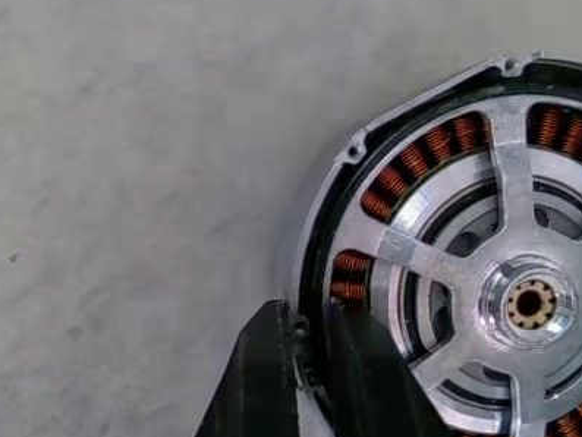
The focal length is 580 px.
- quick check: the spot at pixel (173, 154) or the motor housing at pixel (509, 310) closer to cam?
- the motor housing at pixel (509, 310)
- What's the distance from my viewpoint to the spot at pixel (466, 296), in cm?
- 10.0 cm
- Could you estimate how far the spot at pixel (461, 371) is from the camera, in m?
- 0.104 m
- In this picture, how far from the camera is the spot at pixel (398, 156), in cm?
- 10.2 cm
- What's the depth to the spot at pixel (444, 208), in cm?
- 10.4 cm
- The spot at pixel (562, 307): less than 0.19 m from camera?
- yes
